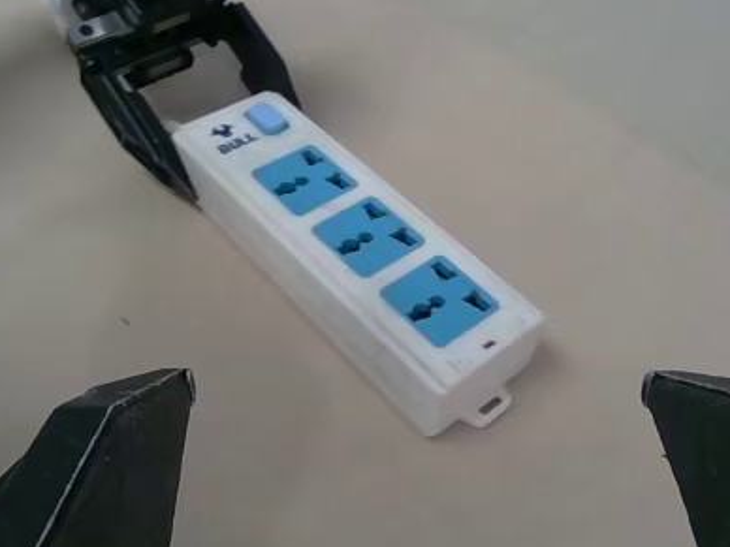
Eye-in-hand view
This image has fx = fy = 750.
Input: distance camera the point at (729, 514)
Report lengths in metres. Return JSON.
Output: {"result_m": 0.082}
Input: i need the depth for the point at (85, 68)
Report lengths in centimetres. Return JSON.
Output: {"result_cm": 34.5}
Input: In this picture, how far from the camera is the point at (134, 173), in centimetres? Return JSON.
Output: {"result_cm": 36.8}
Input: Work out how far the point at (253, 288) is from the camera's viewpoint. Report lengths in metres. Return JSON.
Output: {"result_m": 0.324}
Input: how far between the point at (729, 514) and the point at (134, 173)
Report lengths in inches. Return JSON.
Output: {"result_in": 13.1}
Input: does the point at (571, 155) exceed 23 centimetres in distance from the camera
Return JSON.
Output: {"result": true}
